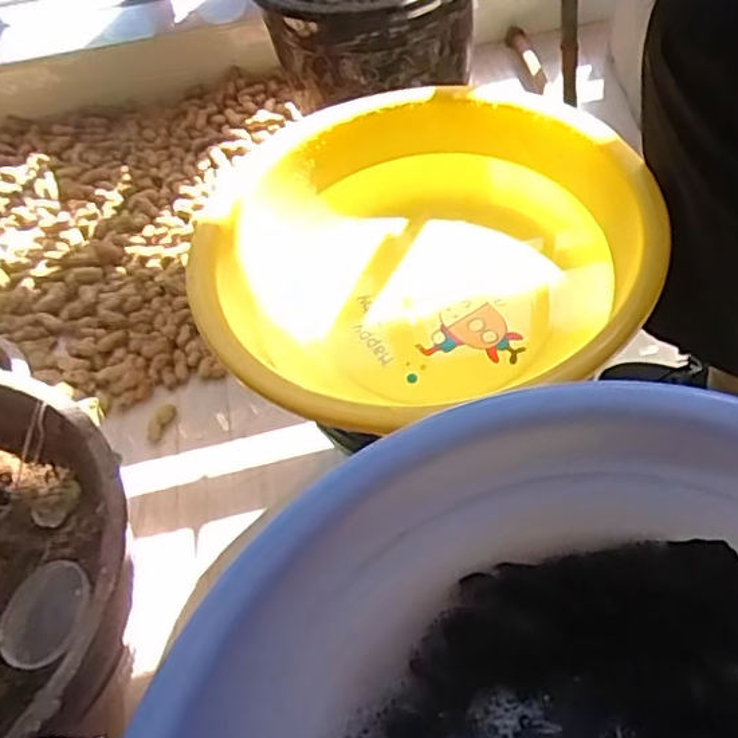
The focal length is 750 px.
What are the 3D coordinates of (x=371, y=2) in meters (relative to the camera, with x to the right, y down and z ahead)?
(0.003, -0.382, 0.764)

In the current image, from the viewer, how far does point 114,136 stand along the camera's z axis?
1186 mm

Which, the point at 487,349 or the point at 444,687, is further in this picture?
the point at 487,349

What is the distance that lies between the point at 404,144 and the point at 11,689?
508 millimetres

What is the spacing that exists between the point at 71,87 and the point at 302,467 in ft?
2.697

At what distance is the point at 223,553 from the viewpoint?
0.794 meters

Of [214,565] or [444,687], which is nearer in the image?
[444,687]

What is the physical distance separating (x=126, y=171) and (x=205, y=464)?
0.494 m

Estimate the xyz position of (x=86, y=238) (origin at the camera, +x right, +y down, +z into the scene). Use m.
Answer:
(-0.372, -0.179, 1.057)

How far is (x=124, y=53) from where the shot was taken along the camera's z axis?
3.905 ft

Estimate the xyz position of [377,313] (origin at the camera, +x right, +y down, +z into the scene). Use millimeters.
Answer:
(9, -47, 621)

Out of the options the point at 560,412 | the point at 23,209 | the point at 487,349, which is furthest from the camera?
the point at 23,209

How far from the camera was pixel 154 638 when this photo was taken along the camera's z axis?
0.771 meters

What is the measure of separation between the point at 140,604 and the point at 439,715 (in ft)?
1.489

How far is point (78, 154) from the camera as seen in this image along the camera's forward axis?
1164 millimetres

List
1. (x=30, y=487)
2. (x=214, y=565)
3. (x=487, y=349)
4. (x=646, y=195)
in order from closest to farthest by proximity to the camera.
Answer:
(x=646, y=195)
(x=487, y=349)
(x=30, y=487)
(x=214, y=565)

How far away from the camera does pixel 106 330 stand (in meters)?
0.963

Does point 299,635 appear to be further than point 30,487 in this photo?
No

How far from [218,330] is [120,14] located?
88.7 centimetres

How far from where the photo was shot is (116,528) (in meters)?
0.599

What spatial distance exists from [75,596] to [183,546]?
21.7 cm

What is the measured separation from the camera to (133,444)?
885 millimetres

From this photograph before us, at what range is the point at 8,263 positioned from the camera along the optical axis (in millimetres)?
1050
